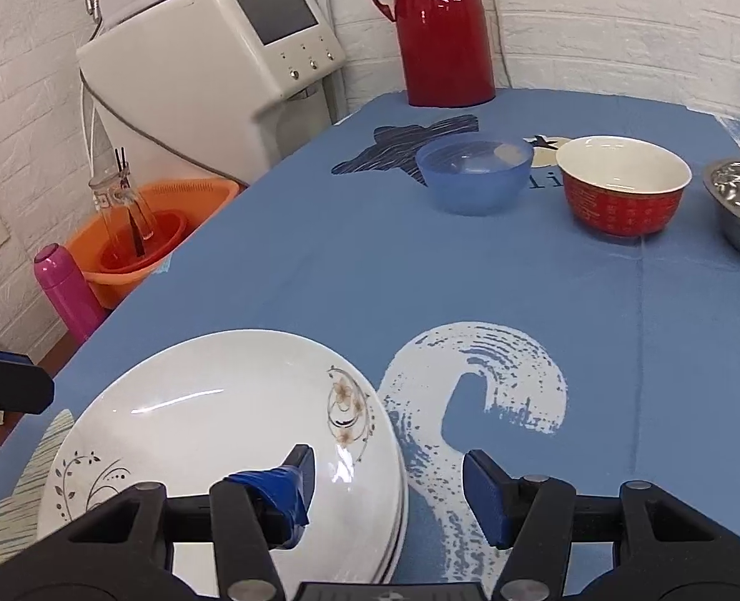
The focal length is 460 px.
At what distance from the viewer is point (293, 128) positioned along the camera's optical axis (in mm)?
768

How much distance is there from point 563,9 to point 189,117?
0.625m

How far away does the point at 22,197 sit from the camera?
734 millimetres

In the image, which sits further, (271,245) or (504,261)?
(271,245)

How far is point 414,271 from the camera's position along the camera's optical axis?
13.21 inches

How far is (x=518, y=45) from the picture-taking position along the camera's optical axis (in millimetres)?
646

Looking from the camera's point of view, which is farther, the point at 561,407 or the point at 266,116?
the point at 266,116

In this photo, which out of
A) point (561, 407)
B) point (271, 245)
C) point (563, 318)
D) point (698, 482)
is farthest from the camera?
point (271, 245)

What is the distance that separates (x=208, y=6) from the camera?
1.803ft

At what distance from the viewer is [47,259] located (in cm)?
52.9

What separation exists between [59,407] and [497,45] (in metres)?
0.760

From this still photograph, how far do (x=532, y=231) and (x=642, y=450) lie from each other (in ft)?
0.665

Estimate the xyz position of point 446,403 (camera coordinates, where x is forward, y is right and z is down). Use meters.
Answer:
(0.240, 0.041, 0.054)

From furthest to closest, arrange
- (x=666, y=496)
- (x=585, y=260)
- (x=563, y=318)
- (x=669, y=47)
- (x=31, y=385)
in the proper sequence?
1. (x=669, y=47)
2. (x=585, y=260)
3. (x=563, y=318)
4. (x=31, y=385)
5. (x=666, y=496)

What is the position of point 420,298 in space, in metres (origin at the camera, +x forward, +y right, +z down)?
(0.312, 0.034, -0.001)

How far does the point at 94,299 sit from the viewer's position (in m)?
0.612

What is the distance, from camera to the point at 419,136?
0.559 metres

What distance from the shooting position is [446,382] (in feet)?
0.826

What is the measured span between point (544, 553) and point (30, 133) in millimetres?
1049

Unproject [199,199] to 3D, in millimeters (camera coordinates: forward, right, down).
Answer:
(795, -309, -187)

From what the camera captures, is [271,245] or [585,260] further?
[271,245]

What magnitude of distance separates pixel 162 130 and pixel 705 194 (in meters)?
0.824

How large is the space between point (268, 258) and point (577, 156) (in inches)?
10.76
